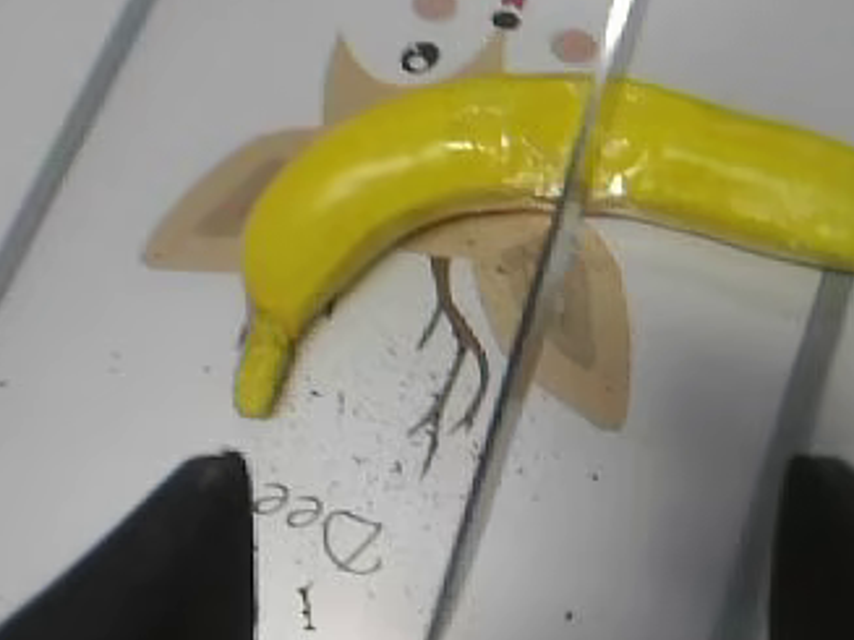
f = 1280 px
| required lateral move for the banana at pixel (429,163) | left |
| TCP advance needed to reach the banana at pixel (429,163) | 7.9in |
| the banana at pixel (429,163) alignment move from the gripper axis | left: 0.7in, down: 1.1in |
